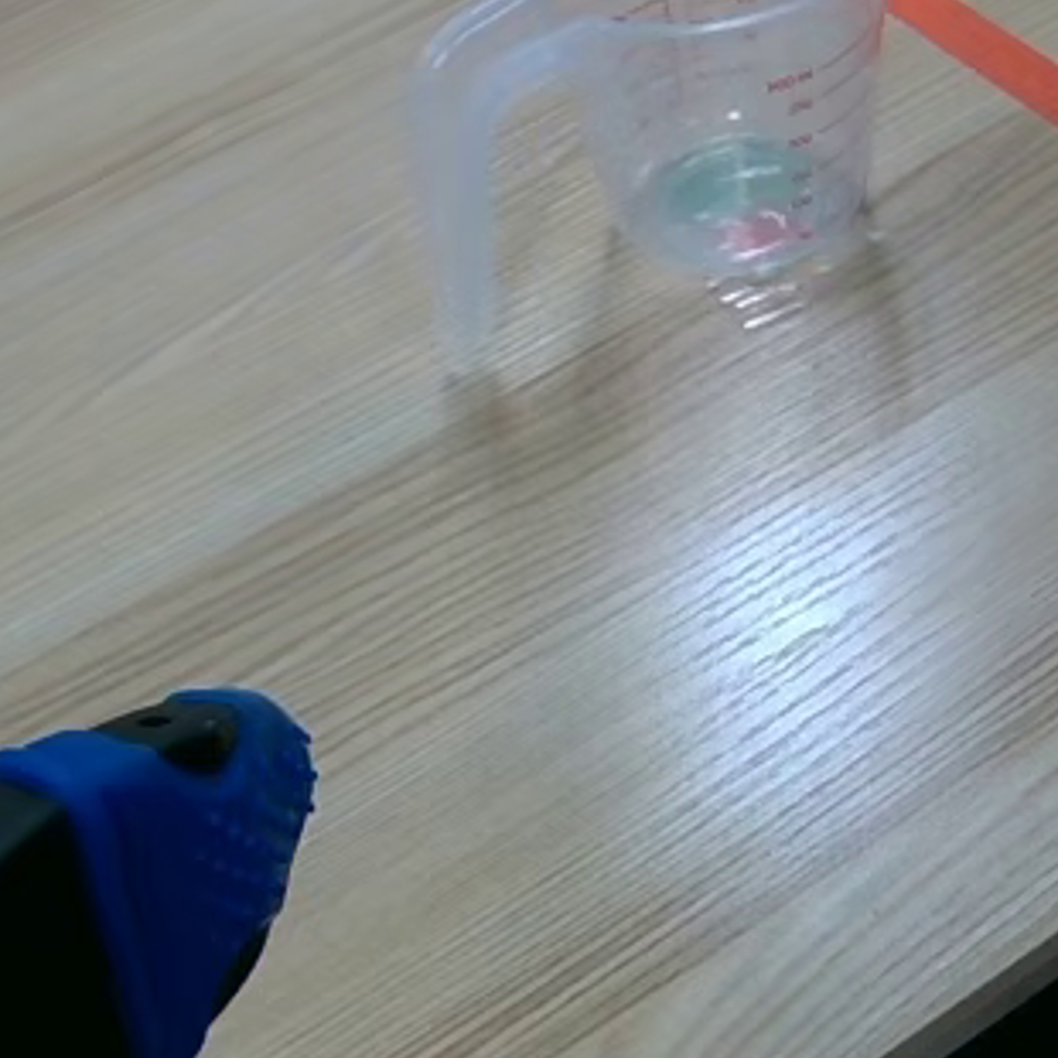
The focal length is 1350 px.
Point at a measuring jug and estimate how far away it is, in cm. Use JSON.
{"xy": [711, 56], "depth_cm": 30.5}
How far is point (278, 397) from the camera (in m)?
0.377
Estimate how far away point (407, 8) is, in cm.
46.9
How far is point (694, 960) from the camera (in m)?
0.276
